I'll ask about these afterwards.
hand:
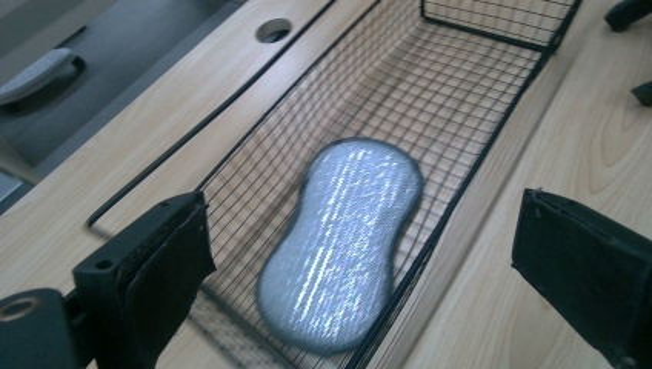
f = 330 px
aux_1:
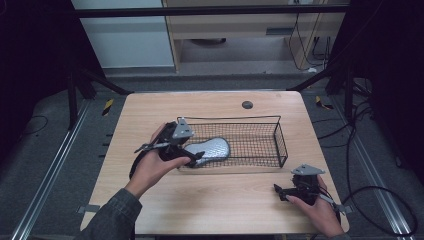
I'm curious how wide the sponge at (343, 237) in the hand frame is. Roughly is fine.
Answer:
0.08 m
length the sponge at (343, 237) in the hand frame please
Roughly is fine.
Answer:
0.17 m
